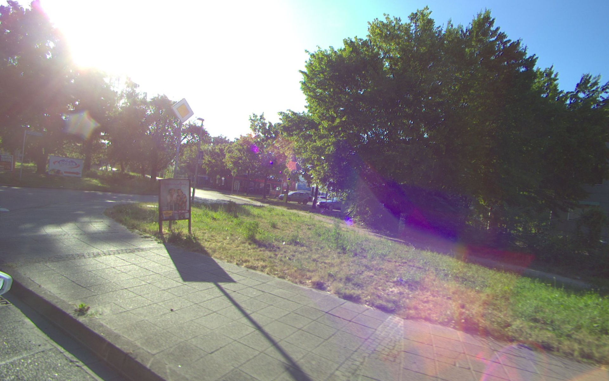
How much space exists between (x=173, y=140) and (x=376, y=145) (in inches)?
979

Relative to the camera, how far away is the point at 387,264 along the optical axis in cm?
669

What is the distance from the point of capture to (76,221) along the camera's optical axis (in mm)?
8133

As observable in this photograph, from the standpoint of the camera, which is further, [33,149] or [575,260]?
[33,149]

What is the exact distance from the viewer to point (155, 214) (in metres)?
10.1

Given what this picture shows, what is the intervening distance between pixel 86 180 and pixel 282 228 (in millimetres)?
22939

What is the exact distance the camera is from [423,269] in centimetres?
673

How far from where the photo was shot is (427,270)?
6646 millimetres

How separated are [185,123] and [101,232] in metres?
3.00

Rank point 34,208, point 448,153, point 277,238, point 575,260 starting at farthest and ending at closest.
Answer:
point 448,153
point 34,208
point 575,260
point 277,238

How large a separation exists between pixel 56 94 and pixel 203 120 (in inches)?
601

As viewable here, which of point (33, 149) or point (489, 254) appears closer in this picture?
point (489, 254)

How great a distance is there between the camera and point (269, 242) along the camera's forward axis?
7.60m

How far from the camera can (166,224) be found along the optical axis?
8.35 metres

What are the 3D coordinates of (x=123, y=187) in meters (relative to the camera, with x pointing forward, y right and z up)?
(25.99, -15.11, 0.96)

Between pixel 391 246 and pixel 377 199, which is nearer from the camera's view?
pixel 391 246

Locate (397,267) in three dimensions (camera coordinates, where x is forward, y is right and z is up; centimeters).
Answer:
(668, 196, -139)

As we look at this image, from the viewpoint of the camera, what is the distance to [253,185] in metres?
59.3

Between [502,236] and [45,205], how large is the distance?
16391 millimetres

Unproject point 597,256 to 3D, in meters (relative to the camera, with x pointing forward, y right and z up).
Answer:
(9.59, 8.93, -1.69)

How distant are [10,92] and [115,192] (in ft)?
33.2

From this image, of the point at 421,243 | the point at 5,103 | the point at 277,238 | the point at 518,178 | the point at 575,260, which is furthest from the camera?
the point at 5,103

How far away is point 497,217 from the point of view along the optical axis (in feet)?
38.2
